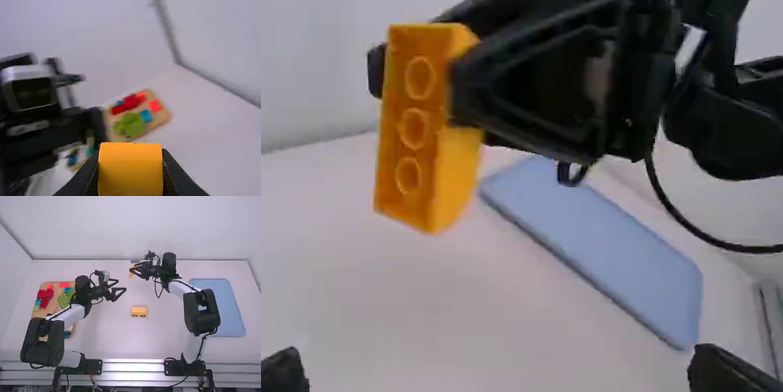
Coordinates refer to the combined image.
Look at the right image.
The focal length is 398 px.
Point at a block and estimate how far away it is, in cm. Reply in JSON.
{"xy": [409, 128], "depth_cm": 11.8}
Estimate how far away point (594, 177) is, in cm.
88.4
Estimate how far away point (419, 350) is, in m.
0.349
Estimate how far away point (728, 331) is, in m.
0.625
